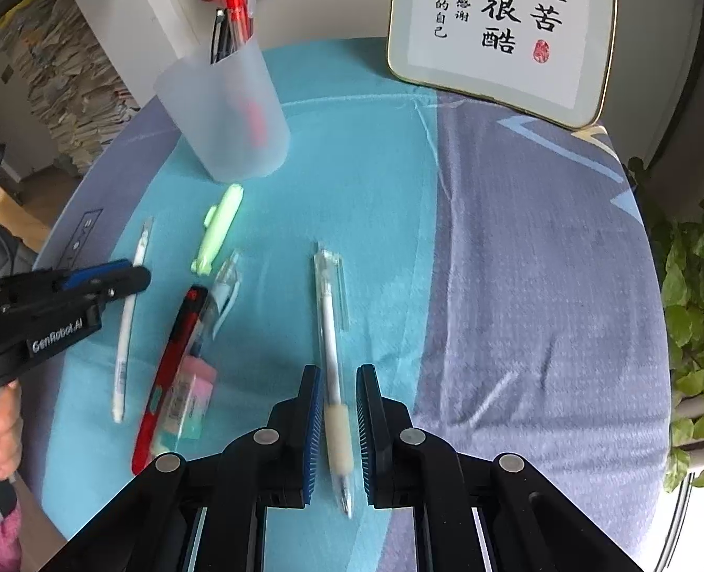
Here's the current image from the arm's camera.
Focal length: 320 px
depth check: pixel x=409, y=372 vs pixel x=157, y=364, which is farther
Tell me briefly.
Answer:
Pixel x=157, y=364, by depth.
How far is pixel x=141, y=230 from me, looking through this camera? Tell me briefly.
Answer:
Maybe 22.2 cm.
Tell me how far it is between pixel x=141, y=230 and pixel x=157, y=364. Tell me briefly.
Answer:
~12.4 cm
Camera-to-pixel x=76, y=186 range? Tell me briefly.
Answer:
It's 129.7 cm away.
Please report the distance between the lens and pixel x=93, y=436. Tell me briefly.
Answer:
The camera is 14.5 cm from pixel x=93, y=436.
From the viewpoint of this shot, is pixel x=439, y=30 under 50 cm away? Yes or no?
Answer:
yes
